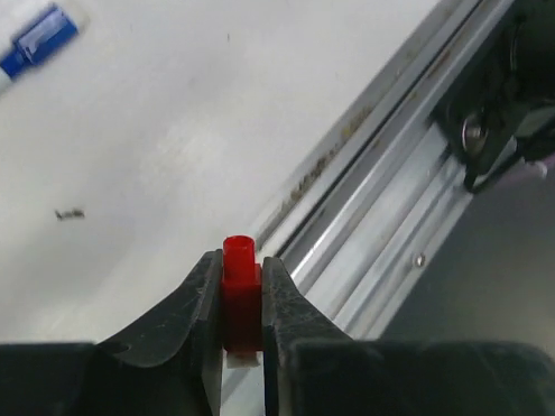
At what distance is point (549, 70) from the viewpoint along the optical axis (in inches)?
12.14

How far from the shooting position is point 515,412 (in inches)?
1.21

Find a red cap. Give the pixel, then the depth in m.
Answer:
(238,277), 0.129 m

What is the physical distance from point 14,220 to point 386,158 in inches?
8.52

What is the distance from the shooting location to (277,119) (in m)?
0.241

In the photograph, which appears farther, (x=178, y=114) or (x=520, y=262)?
(x=520, y=262)

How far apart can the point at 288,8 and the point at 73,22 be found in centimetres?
11.1

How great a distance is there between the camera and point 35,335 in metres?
0.186

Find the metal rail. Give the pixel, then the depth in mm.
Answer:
[394, 210], 299 mm

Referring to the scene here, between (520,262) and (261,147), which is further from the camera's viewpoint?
(520,262)

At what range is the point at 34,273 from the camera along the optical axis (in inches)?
7.21

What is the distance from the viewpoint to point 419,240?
1.029ft

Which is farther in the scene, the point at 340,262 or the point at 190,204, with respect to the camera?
the point at 340,262

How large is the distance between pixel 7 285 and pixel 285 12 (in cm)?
18.9

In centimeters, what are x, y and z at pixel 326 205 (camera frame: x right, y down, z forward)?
(3.0, -0.1, 26.8)

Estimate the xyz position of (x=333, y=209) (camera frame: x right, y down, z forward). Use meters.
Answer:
(0.034, 0.001, 0.271)

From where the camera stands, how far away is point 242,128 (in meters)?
0.230

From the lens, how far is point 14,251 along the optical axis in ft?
0.584

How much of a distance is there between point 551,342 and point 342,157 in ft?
1.075
